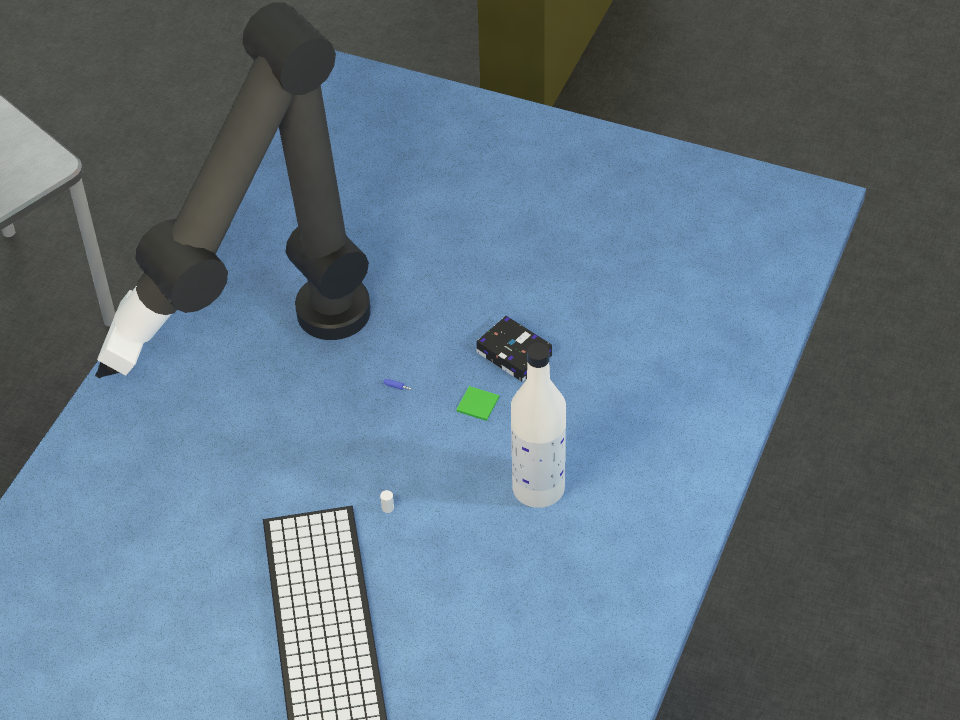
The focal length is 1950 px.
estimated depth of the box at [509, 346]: 9.7 ft
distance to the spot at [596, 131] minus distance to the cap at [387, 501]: 1.7 ft
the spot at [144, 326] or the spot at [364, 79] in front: the spot at [144, 326]
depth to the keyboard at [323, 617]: 8.8 ft
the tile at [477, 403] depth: 9.6 ft
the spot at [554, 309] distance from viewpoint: 10.0 ft
